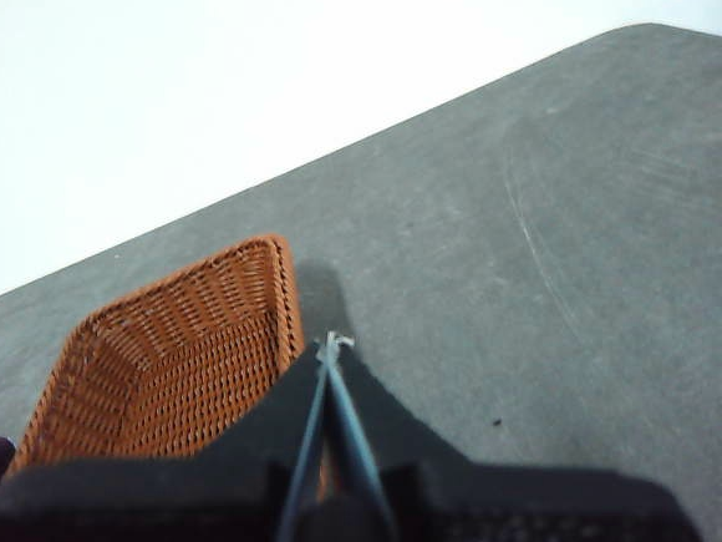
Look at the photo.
[request] vertical offset, wrist-cam image, gripper line to the basket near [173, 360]
Options: down by 0.180m | up by 0.180m
[reply] down by 0.180m
[request] Checking: how far is the basket from my camera right now?
Options: 0.835m | 0.456m
[reply] 0.456m
[request] Identify whether the basket is left or right of the gripper in the image.
Options: left | right
[reply] left
